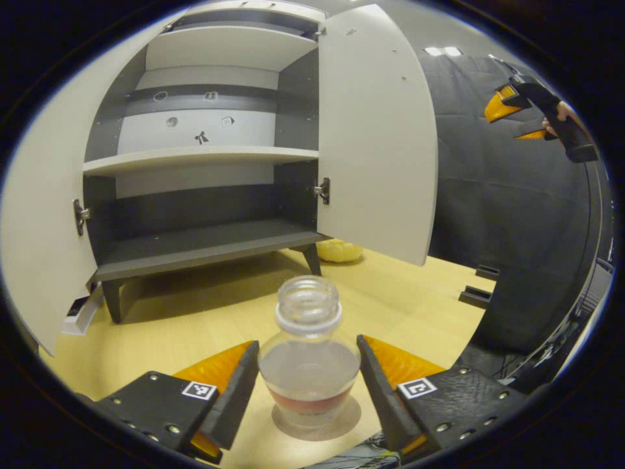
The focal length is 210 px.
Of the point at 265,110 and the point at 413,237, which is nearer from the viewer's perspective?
the point at 413,237

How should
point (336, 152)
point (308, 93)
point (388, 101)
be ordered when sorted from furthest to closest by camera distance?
point (308, 93) > point (336, 152) > point (388, 101)

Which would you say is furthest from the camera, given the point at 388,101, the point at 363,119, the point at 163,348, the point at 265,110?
the point at 265,110

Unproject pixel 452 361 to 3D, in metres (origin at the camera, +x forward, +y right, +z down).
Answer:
(0.203, 0.217, 0.215)

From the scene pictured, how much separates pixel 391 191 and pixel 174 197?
54.1 cm

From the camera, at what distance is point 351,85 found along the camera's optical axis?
1.010 ft

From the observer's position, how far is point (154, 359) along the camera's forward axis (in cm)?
18.6

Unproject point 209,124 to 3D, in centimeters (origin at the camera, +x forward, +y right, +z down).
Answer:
(50.0, -31.1, -39.0)

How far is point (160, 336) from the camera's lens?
0.241m

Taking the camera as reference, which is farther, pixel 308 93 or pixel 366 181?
pixel 308 93

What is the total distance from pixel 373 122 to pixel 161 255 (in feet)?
1.529

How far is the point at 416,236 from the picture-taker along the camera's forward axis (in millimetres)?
279

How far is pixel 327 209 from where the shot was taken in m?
0.426

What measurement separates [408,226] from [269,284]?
32.3 cm

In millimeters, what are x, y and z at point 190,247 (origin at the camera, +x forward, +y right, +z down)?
(359, -239, 28)

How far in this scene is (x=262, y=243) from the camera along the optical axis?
0.381m

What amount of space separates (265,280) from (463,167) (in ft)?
3.119

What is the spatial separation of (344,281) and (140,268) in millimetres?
421

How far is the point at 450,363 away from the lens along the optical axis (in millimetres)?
200

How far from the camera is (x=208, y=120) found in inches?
19.47

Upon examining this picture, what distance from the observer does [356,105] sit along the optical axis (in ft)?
1.032

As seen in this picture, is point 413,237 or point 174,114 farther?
point 174,114

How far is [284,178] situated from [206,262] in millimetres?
364
